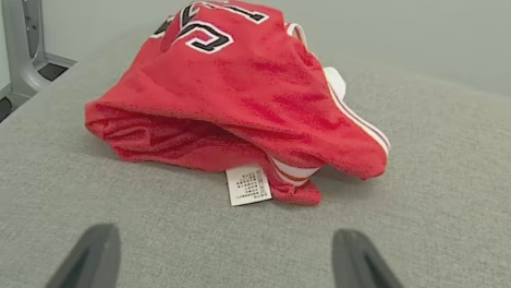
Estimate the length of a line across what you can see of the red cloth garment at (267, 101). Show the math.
Actual span ≈ 17.3 cm
Opposite edges: (131, 66), (381, 131)
Span in the image = √((381 - 131)² + (131 - 66)²) = 258 px
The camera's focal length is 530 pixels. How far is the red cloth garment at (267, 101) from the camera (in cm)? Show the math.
Distance = focal length · actual span / span in the image = 530 · 17.3 / 258 = 35.5 cm
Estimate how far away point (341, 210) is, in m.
0.347
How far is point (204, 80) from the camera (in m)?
0.328
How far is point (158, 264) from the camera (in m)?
0.301
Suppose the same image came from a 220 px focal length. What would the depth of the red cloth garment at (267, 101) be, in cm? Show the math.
Distance = focal length · actual span / span in the image = 220 · 17.3 / 258 = 14.8 cm
